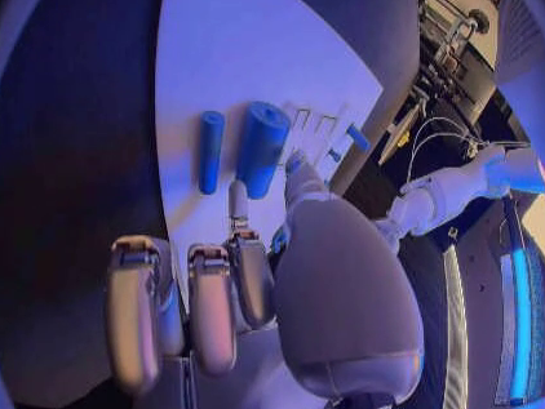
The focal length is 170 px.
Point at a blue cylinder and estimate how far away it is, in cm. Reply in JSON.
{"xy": [266, 127], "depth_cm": 10.8}
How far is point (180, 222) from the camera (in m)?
0.141
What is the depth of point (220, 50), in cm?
7.6
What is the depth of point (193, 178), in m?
0.124
